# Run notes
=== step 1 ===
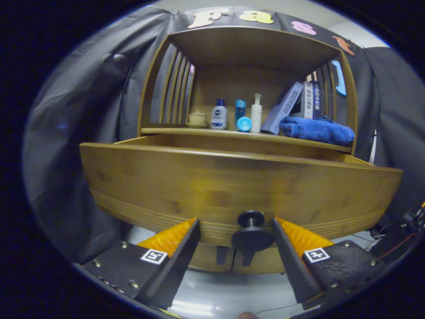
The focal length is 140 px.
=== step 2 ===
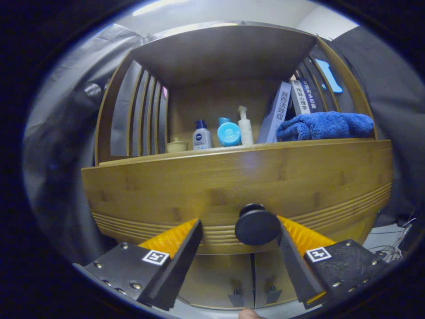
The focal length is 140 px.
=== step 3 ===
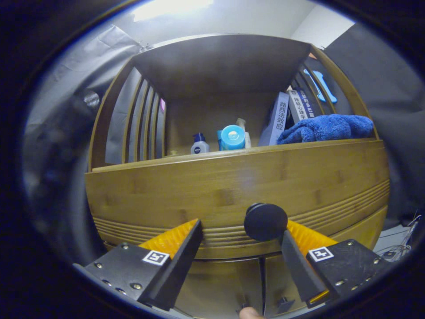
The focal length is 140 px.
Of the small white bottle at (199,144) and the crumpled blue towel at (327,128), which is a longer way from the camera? The small white bottle, it's more distant.
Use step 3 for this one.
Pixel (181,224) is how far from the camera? 149 mm from the camera.
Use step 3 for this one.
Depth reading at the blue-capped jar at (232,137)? It's 176 mm away.
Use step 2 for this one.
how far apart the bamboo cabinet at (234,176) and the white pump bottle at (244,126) Just about 346 mm.
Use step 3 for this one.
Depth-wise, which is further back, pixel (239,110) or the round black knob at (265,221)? pixel (239,110)
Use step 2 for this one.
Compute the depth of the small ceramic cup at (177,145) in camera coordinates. Estimated at 458 mm.
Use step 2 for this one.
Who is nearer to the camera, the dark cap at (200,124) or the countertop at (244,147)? Pretty sure it's the countertop.
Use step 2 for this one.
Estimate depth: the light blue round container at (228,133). Approximately 188 mm.
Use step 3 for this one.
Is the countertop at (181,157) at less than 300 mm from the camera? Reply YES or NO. YES
